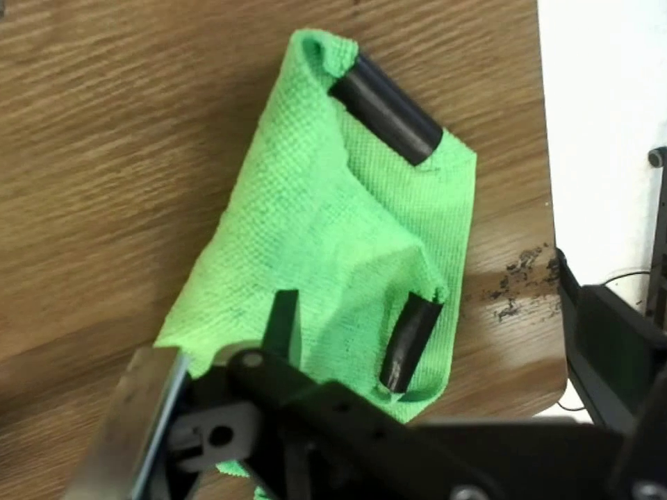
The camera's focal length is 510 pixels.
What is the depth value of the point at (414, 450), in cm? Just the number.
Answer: 7.8
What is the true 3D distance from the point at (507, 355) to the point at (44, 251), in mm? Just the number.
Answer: 229
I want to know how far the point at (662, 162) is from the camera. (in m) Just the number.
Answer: 1.036
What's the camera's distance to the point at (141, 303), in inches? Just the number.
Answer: 8.9
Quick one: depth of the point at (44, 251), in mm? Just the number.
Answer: 208
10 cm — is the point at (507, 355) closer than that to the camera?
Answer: no
